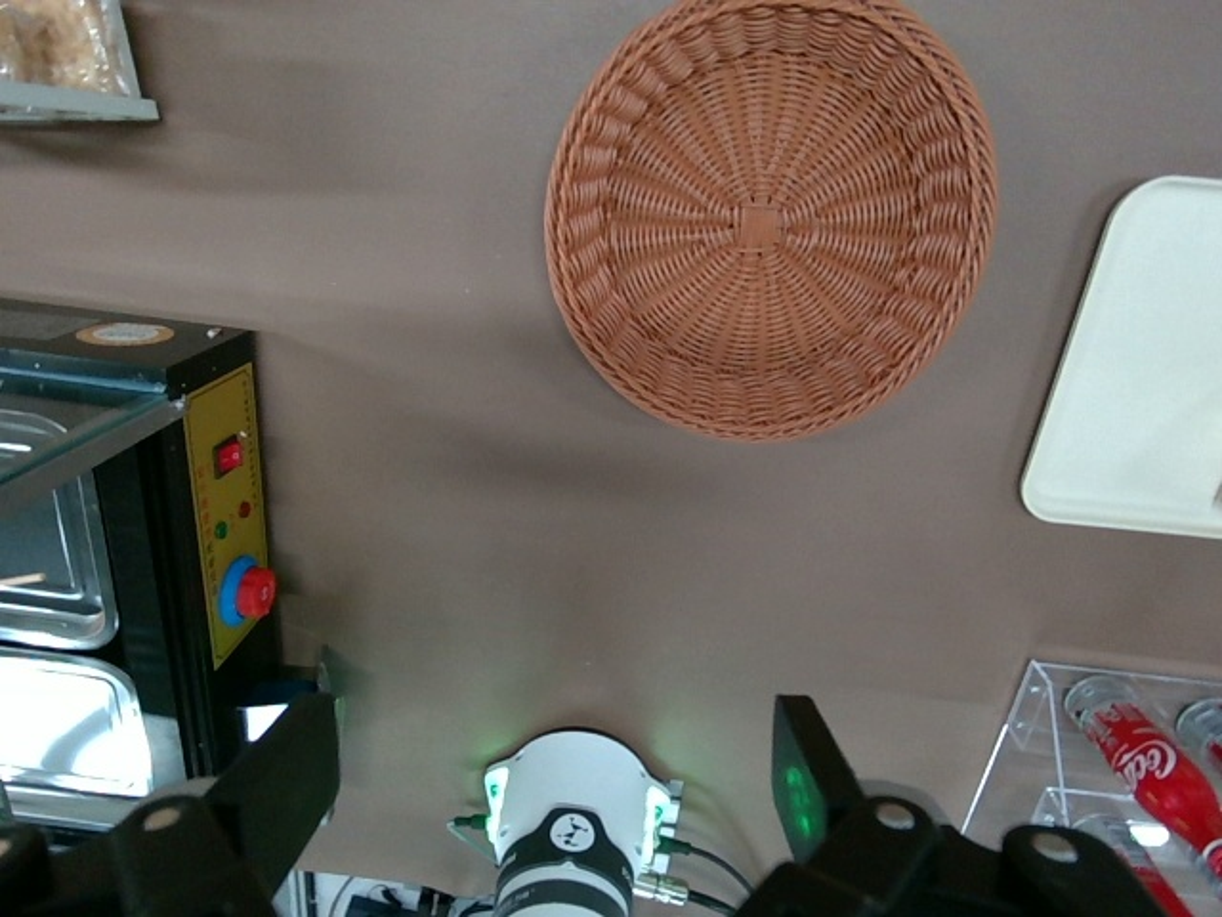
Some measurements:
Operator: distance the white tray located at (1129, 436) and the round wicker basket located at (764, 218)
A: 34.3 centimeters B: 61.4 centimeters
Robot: A
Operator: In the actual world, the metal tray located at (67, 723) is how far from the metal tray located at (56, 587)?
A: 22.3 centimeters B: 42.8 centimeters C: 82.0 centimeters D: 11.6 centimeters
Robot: D
